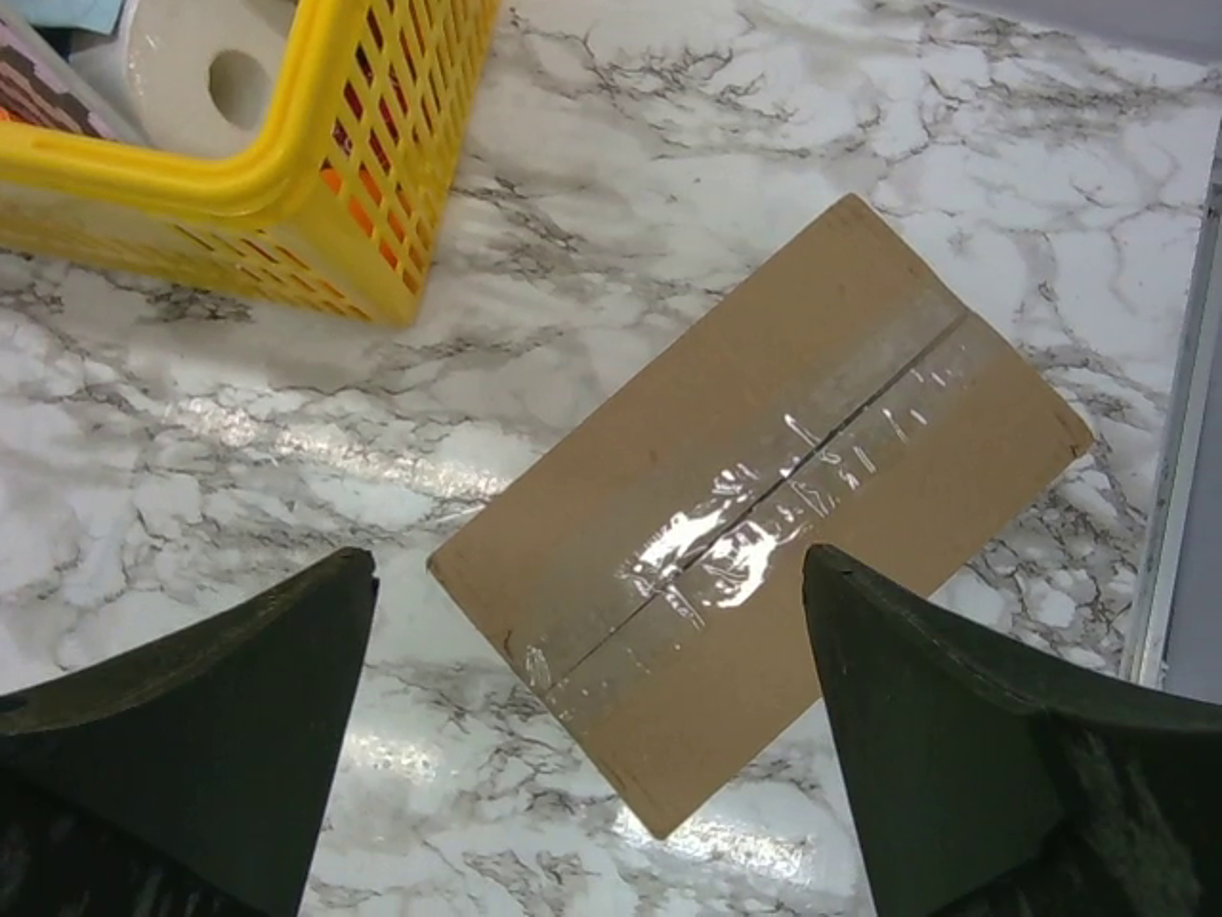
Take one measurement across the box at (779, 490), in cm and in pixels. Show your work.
Physical span ≈ 26.4 cm
Endpoints: (544, 700), (976, 315)
Span in the image = √((976 − 544)² + (700 − 315)²) = 579 px
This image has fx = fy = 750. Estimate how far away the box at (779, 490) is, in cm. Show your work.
Distance from the camera = focal length × physical span / span in the image = 750 × 26.4 / 579 = 34.2 cm
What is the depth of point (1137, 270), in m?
0.459
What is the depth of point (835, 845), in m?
0.414
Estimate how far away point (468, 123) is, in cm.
47.9
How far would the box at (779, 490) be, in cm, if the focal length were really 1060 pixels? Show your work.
Distance from the camera = focal length × physical span / span in the image = 1060 × 26.4 / 579 = 48.3 cm
